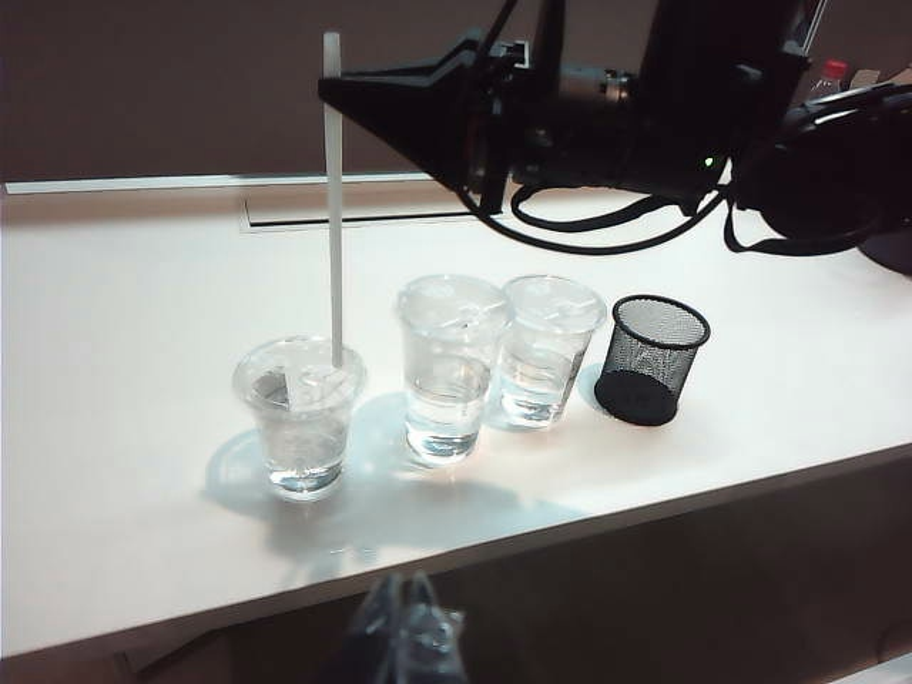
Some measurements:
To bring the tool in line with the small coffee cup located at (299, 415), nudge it left.
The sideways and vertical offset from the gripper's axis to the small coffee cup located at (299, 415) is 11.2cm to the left and 18.6cm down.
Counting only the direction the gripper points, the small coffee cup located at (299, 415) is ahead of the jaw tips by 30.9cm.
